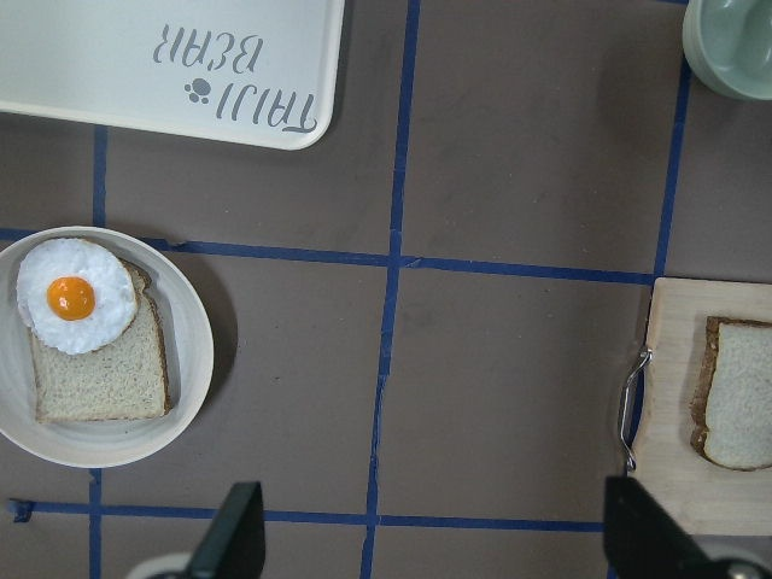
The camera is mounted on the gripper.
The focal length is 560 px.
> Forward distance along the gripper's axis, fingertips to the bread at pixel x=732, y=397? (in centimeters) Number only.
33.0
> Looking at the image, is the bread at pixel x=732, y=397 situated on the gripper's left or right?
right
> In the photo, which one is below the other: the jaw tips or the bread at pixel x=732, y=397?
the jaw tips
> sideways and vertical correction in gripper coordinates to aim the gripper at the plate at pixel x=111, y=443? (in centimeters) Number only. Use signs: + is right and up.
-24.9, -10.2
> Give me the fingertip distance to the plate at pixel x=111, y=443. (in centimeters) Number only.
40.9
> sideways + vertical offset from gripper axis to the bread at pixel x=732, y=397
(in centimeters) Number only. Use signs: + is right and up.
29.4, -6.9
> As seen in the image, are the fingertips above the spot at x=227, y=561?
yes
